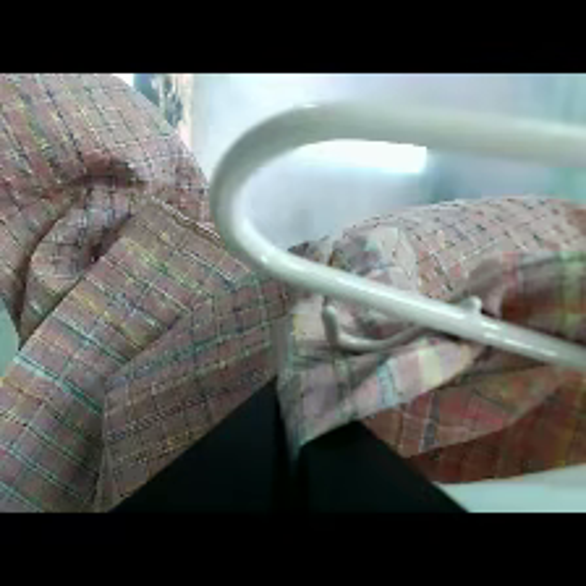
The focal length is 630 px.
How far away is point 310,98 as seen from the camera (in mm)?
418

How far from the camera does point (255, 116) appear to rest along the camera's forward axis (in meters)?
0.386

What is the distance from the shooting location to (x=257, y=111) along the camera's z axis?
1.271ft
